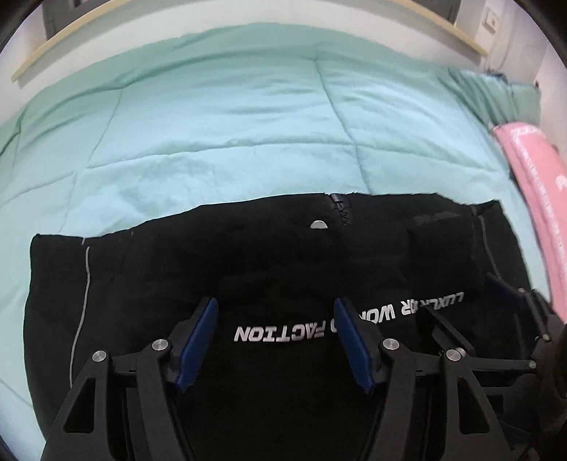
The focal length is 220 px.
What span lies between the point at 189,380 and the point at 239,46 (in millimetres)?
447

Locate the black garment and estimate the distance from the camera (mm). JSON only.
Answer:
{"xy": [246, 264], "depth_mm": 122}

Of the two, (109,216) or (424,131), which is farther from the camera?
(424,131)

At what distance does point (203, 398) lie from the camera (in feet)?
0.292

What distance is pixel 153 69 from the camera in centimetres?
27.7

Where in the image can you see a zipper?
(337,206)

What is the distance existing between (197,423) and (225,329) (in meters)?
0.060

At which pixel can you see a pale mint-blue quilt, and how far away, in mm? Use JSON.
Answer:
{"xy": [224, 137], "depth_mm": 229}

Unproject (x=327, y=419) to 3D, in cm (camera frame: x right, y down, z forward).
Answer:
(2.3, 9.7, 8.4)

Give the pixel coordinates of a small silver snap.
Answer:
[318,224]

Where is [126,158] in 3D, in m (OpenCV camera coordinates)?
(-0.183, -0.086, 0.208)

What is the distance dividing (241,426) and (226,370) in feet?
0.112

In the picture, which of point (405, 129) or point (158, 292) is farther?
point (405, 129)

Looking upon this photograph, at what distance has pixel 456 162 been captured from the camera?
0.263 m

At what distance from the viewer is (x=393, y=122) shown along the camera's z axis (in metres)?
0.275

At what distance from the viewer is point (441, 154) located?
264 millimetres

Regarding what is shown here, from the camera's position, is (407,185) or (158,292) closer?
(158,292)

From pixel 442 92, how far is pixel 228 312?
58.3cm

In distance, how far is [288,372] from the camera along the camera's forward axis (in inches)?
3.86

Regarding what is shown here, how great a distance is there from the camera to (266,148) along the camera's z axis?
225mm

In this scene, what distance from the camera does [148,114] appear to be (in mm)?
242
